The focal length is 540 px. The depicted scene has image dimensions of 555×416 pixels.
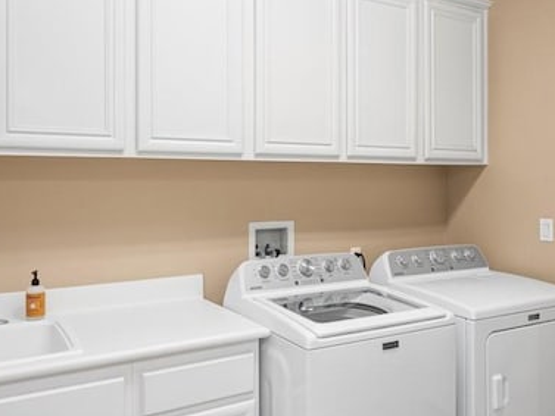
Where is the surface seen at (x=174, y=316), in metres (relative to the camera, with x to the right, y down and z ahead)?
(-0.41, 0.43, 2.11)

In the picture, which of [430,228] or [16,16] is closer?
[16,16]

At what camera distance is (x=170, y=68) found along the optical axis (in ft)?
6.59

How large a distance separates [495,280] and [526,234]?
322 millimetres

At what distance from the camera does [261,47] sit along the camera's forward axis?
220cm

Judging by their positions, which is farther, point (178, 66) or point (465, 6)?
point (465, 6)

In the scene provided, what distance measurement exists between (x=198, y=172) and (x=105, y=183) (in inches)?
16.7

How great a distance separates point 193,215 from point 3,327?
0.89m

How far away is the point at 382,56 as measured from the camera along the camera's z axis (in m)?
2.52

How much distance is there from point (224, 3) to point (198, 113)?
46cm

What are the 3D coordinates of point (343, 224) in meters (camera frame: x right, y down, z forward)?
(0.36, 0.09, 2.91)

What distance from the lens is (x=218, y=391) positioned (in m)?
1.88

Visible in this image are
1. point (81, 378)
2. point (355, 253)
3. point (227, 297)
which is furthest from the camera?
point (355, 253)

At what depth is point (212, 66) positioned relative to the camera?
2.10 metres

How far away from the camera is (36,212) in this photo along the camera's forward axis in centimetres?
211

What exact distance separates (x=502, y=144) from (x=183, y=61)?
1.82 m

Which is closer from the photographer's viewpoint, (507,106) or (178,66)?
(178,66)

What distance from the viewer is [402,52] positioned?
2.58 m

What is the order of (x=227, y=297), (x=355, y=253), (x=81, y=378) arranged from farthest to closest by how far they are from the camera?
(x=355, y=253) > (x=227, y=297) > (x=81, y=378)

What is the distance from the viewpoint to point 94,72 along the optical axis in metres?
1.87

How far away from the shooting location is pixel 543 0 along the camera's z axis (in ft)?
8.73

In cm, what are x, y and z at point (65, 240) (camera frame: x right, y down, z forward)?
(-86, 13, 216)

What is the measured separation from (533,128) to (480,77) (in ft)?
1.30
